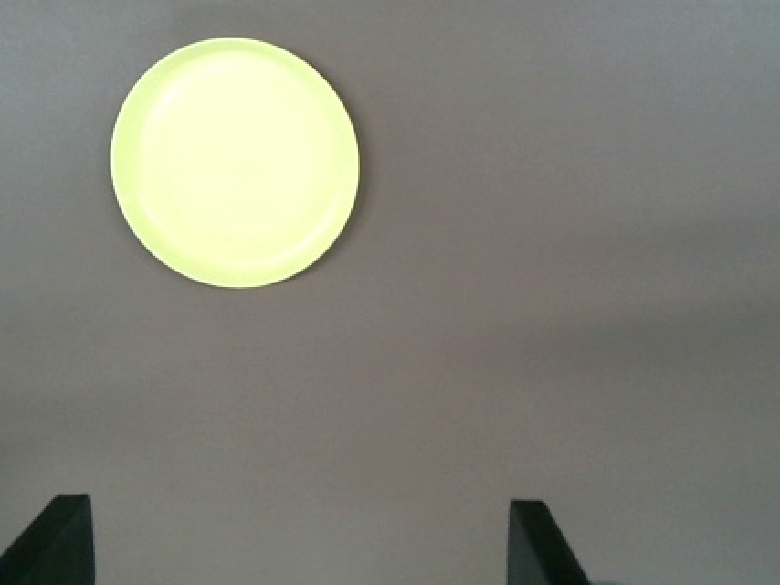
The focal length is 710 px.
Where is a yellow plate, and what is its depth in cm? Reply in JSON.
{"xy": [234, 148], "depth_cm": 53.0}
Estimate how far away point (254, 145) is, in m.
0.529
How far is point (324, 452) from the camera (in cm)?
58.5
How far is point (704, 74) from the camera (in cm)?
51.4
